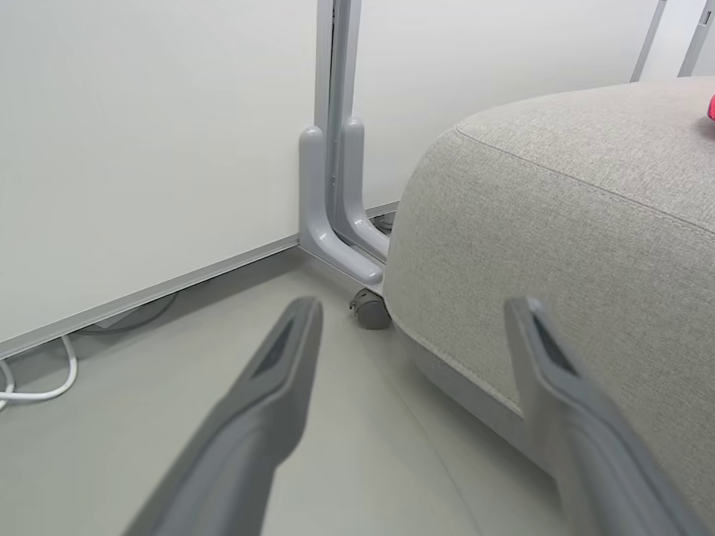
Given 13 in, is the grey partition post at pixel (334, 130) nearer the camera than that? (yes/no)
No.
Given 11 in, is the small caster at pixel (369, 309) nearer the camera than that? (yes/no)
No.
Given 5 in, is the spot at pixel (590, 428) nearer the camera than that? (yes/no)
Yes.
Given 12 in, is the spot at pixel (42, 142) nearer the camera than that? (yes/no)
No.
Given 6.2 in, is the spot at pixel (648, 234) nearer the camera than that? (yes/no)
No.
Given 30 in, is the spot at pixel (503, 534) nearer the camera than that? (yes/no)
Yes.
